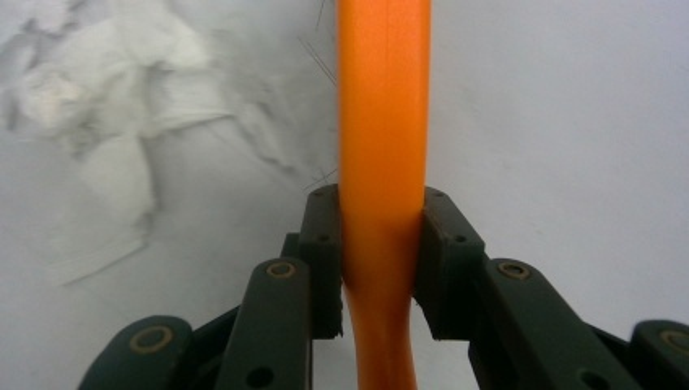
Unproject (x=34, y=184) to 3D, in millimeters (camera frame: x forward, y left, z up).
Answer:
(157, 138, 4)

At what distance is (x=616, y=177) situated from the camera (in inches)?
6.62

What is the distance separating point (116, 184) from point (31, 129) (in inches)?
1.75

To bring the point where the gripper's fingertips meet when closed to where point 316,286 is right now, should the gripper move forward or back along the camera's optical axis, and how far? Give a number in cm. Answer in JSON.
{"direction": "back", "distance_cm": 3.5}

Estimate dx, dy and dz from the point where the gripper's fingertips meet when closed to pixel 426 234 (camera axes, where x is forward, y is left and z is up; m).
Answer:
(-0.025, -0.012, -0.003)

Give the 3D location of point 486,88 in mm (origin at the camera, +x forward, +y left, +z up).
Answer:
(164, -67, 49)

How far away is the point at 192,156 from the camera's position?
0.159 metres

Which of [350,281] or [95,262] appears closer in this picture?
[350,281]

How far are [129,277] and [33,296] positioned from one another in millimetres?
43

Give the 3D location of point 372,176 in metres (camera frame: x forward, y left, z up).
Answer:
(0.086, -0.007, 0.004)

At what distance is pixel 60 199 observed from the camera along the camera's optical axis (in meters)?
0.157

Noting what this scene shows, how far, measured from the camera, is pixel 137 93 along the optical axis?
0.153 m

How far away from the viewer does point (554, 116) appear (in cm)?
16.6

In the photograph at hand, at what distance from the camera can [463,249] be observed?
0.075 m

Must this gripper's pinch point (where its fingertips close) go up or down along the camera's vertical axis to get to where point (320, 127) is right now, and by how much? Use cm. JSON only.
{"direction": "up", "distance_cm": 3.7}

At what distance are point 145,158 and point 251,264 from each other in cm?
6.7

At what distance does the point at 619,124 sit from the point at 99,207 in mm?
245

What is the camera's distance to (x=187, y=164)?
0.159 m

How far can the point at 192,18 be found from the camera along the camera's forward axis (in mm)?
154

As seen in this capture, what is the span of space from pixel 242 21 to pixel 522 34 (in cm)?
12.9

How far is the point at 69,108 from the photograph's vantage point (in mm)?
156

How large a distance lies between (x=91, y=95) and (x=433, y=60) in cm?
15.2

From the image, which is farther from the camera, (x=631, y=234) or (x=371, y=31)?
(x=631, y=234)

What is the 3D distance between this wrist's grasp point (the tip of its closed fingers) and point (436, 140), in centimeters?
7.0

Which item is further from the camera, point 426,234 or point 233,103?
point 233,103
